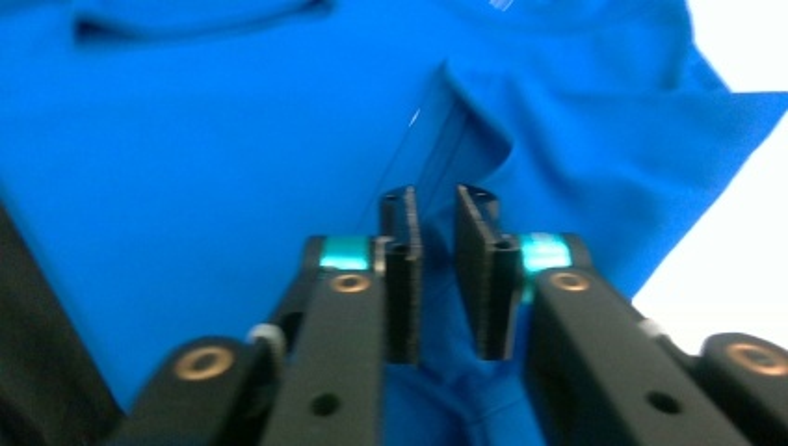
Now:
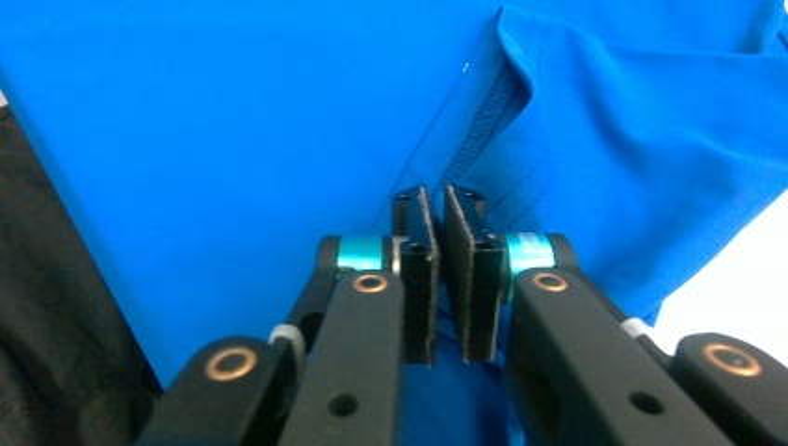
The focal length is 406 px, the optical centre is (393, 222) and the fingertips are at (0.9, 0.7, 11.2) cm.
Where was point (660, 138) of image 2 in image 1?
[593, 171]
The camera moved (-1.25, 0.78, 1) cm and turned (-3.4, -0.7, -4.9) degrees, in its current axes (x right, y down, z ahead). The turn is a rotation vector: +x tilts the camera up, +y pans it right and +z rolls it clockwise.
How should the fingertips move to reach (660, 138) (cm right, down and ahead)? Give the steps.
In image 1: (593, 171)
Lens distortion: small
Without the rotation = (593, 171) rotated by (3.4, 0.7, 4.9) degrees = (606, 164)
Disparity in x = 606 - 660 = -54 px
Pixels from centre = 606 - 393 = 213 px
Depth = (focal length * move right - pixels from centre * move ahead) / disparity = (406 * (-1.25) - 213 * 1) / (-54) = (-507.5 - 213) / (-54) = -720.5 / (-54) = 13.3 cm
Right of the camera = (x - centre x) * depth / focal length = (660 - 393) * 13.3 / 406 = 8.7 cm
Down from the camera = (y - centre y) * depth / focal length = (138 - 222) * 13.3 / 406 = -2.8 cm
Offset = (right, down, depth) - fingertips = (8.7, -2.8, 13.3) - (0.9, 0.7, 11.2) = (7.8, -3.5, 2.1) cm
Is that point where the fingertips would close? no
